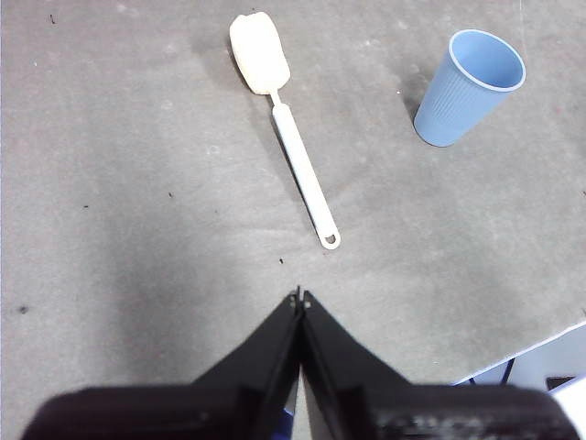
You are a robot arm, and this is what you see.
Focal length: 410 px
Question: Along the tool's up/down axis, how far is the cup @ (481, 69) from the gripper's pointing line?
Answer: It's 2.6 inches up.

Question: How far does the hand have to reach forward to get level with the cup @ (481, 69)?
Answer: Around 14.3 inches forward.

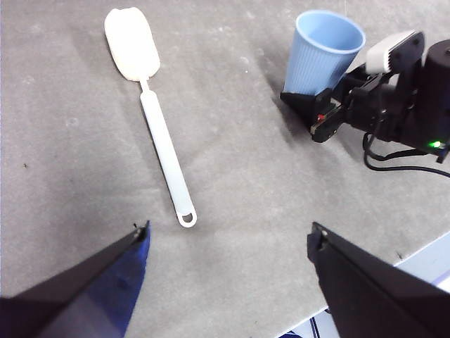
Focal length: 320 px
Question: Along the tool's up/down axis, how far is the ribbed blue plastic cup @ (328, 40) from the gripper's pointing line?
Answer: It's 3.2 inches up.

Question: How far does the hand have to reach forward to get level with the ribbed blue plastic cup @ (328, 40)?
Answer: Around 12.1 inches forward.

